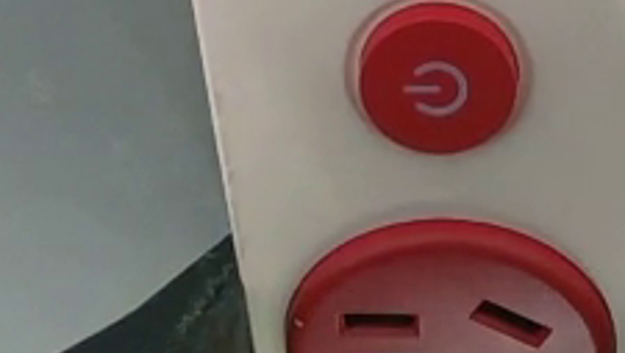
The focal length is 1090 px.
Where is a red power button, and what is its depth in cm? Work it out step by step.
Pixel: (434, 76)
Endpoints: (359, 76), (520, 76)
Size in the image = 520 - 359 = 161 px
Actual size: about 1.5 cm
Depth = focal length * actual size / size in the image = 1090 * 1.5 / 161 = 10.2 cm
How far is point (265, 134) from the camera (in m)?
0.11
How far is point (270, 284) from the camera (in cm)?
11.6
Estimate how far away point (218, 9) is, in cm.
9.9
